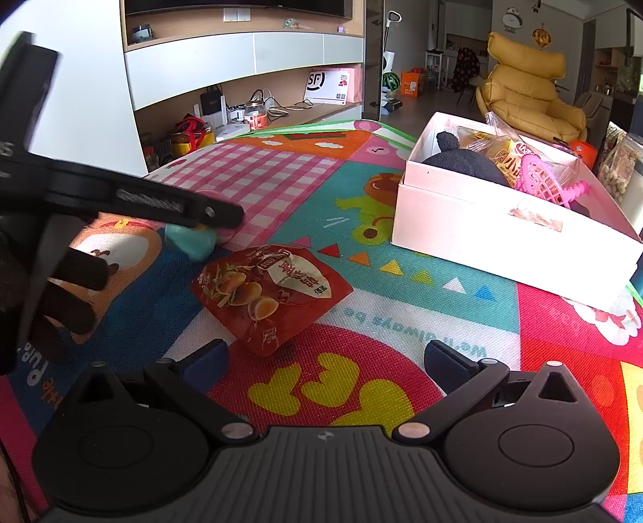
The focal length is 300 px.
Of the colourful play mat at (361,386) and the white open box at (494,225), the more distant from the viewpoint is the white open box.
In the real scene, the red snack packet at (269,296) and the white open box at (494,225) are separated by 15.1cm, point to point.
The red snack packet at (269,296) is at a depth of 16.2cm.
